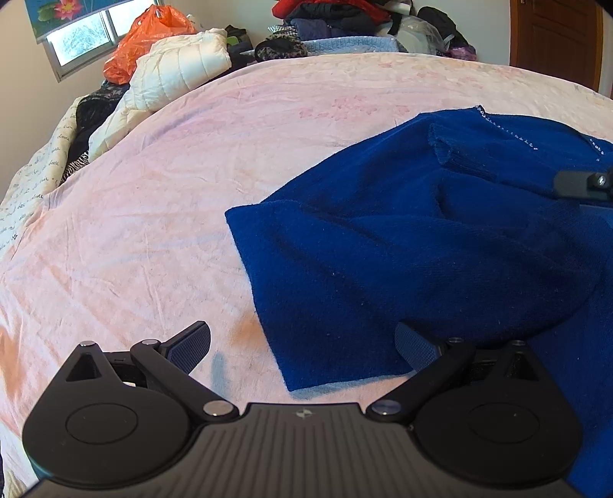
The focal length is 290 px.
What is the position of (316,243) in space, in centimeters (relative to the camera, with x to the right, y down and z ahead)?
(0.8, -0.7, 17.0)

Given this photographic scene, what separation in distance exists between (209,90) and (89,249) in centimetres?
46.7

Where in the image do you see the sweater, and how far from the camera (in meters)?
(402, 245), 0.163 meters

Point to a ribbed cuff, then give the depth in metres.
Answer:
(459, 161), 0.208 metres

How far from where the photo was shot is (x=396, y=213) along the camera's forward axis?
18.6 cm

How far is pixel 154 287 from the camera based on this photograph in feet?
0.650

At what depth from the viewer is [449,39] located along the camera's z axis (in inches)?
52.80

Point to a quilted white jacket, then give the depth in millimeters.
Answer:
(179, 64), 570 millimeters

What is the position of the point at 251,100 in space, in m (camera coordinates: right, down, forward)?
(-0.086, -0.256, 0.422)

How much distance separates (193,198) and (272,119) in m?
0.166

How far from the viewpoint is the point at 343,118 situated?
316mm

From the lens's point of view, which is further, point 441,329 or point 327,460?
point 441,329

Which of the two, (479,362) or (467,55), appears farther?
(467,55)

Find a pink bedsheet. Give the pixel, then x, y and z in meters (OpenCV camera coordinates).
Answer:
(161, 214), at (-0.139, -0.040, 0.256)

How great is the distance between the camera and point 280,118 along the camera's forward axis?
0.348 m

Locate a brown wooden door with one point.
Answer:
(555, 34)

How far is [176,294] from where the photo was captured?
19.0cm

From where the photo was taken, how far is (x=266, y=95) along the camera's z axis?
42.2 centimetres

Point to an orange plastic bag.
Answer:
(145, 38)

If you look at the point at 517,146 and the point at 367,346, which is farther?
the point at 517,146

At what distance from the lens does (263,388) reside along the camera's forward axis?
138 millimetres

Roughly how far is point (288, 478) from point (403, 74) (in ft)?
1.811

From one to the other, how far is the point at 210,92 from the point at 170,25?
59.8 cm
